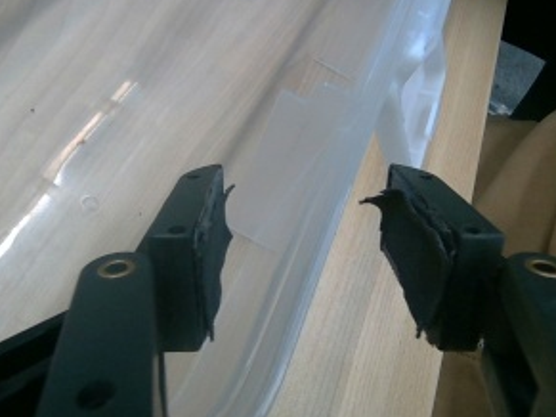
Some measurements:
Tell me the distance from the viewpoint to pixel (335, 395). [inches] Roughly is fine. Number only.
7

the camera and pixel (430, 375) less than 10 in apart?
yes

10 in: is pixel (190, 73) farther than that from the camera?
no

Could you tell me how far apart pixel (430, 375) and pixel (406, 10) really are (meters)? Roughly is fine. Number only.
0.15

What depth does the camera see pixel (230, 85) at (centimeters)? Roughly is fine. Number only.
22

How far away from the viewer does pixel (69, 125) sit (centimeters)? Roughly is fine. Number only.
19

